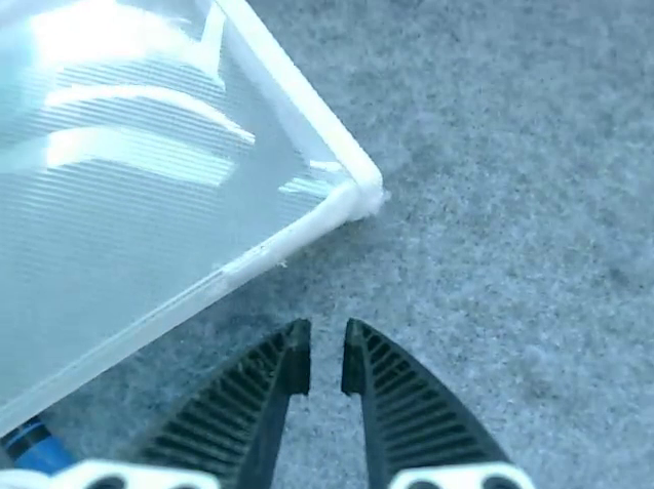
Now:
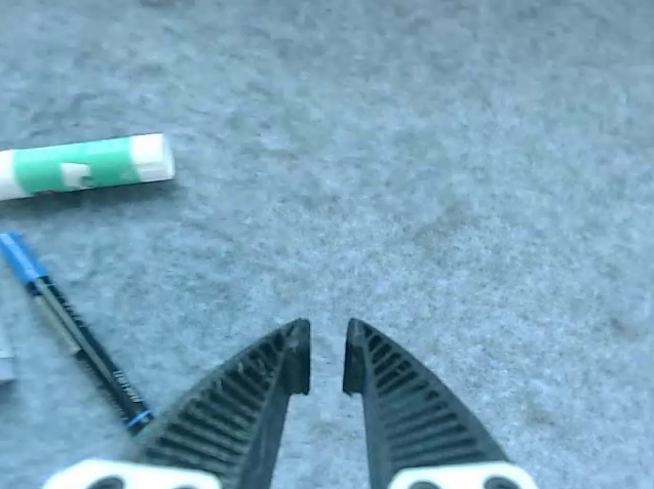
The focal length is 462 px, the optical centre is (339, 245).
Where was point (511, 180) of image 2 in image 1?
[487, 122]
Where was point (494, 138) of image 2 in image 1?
[464, 76]
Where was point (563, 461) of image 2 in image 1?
[571, 441]
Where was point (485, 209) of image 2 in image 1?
[458, 155]
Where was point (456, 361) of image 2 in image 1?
[434, 331]
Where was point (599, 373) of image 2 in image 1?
[602, 333]
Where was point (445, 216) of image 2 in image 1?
[412, 164]
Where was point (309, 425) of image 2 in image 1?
hidden
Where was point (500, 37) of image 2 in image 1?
out of view
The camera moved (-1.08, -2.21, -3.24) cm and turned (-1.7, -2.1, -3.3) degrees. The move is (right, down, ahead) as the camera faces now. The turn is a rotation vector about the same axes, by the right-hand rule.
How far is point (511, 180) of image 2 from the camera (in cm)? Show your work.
Same point in image 1: (487, 122)
Lens distortion: small
Corrected for the turn = (487, 122) rotated by (1.7, 2.1, 3.3) degrees = (515, 115)
Shift in y = 115 − 180 = -65 px
Pixels from centre = 115 − 245 = -130 px
Depth = (focal length × move down − pixels from centre × move ahead) / shift = (462 × (-2.21) − (-130) × (-3.24)) / (-65) = (-1021.02 − 421.2) / (-65) = -1442.22 / (-65) = 22.2 cm
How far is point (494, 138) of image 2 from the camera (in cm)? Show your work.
Same point in image 1: (464, 76)
Lens distortion: small
Corrected for the turn = (464, 76) rotated by (1.7, 2.1, 3.3) degrees = (494, 66)
Shift in y = 66 − 138 = -72 px
Pixels from centre = 66 − 245 = -179 px
Depth = (focal length × move down − pixels from centre × move ahead) / shift = (462 × (-2.21) − (-179) × (-3.24)) / (-72) = (-1021.02 − 579.96) / (-72) = -1600.98 / (-72) = 22.2 cm
